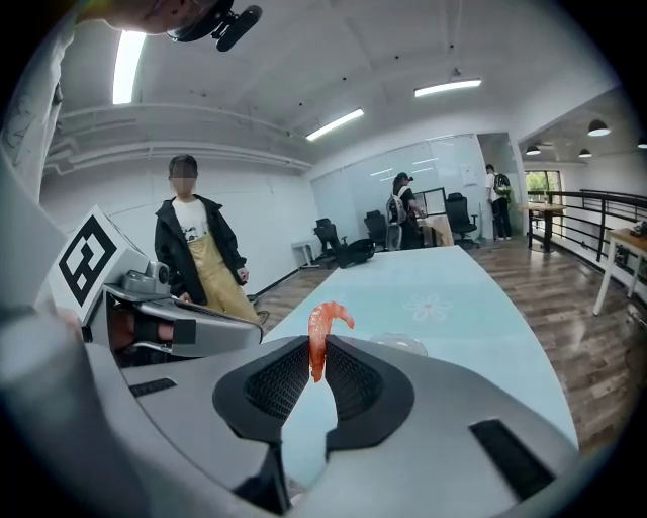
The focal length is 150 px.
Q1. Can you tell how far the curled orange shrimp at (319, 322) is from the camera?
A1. 0.114 m

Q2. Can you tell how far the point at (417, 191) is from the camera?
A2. 2.939 m

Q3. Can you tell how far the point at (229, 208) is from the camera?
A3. 2.456 m

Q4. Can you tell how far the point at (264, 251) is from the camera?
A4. 3.012 m

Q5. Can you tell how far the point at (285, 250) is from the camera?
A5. 3.435 m

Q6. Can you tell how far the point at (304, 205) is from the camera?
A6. 3.944 m

